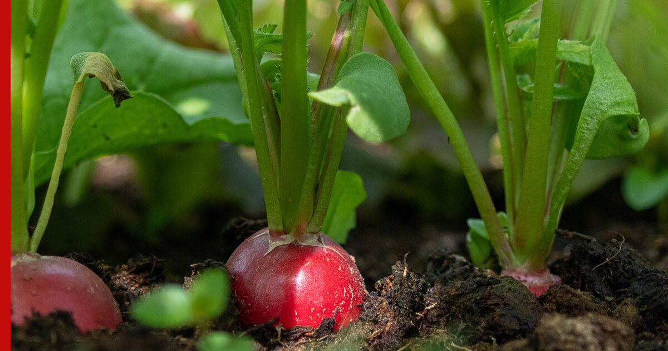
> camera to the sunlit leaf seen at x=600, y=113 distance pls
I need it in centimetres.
About 21 centimetres.
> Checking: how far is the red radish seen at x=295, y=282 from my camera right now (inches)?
About 8 inches.
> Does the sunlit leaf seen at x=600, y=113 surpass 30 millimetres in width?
No.
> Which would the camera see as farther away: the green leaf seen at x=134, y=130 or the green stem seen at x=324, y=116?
The green leaf.
